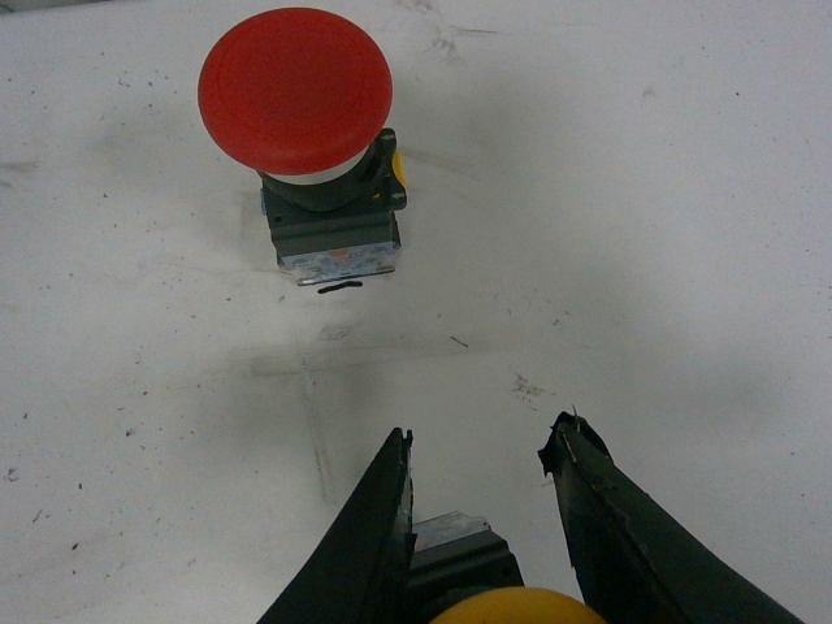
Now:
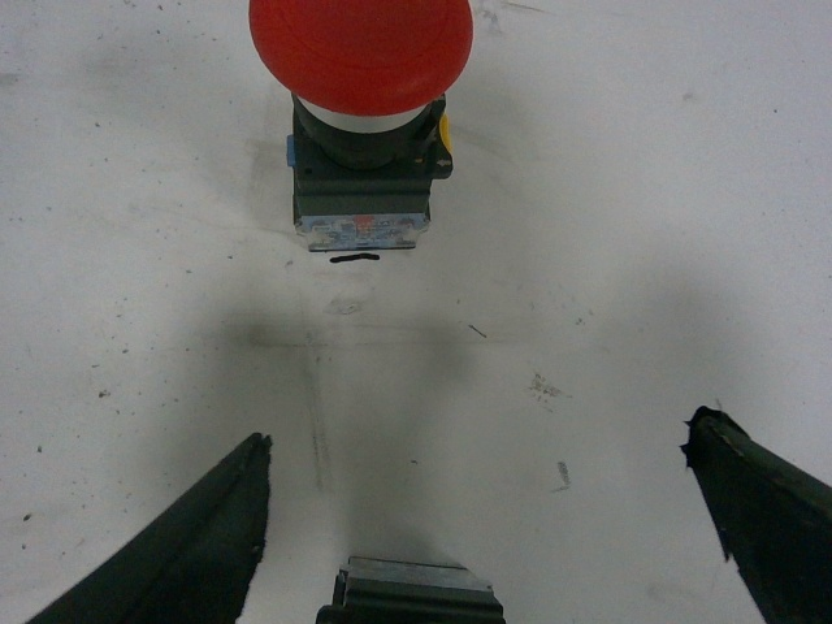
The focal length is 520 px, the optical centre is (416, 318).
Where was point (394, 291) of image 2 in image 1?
[379, 313]
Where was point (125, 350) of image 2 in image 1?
[145, 392]
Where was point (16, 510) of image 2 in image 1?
[65, 541]
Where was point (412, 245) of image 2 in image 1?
[391, 268]
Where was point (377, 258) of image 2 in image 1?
[360, 284]
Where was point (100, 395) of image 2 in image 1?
[127, 434]
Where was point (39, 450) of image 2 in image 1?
[80, 487]
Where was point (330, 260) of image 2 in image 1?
[318, 291]
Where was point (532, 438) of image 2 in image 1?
[519, 437]
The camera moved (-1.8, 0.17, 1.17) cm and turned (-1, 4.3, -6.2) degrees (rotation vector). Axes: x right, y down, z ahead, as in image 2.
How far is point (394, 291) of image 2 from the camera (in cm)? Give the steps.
Match in image 1: (379, 313)
Lens distortion: small
With the camera's turn undone = (379, 313) rotated by (1, -4.3, 6.2) degrees = (341, 298)
Disparity in x = 341 - 394 = -53 px
Pixels from centre = 341 - 416 = -75 px
Depth = (focal length * move right - pixels from centre * move ahead) / disparity = (520 * (-1.8) - (-75) * 1.17) / (-53) = (-936 - (-87.75)) / (-53) = -848.25 / (-53) = 16.0 cm
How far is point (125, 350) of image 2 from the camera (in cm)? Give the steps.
Match in image 1: (145, 392)
Lens distortion: small
With the camera's turn undone = (145, 392) rotated by (1, -4.3, 6.2) degrees = (88, 353)
Disparity in x = 88 - 125 = -37 px
Pixels from centre = 88 - 416 = -328 px
Depth = (focal length * move right - pixels from centre * move ahead) / disparity = (520 * (-1.8) - (-328) * 1.17) / (-37) = (-936 - (-383.76)) / (-37) = -552.24 / (-37) = 14.9 cm
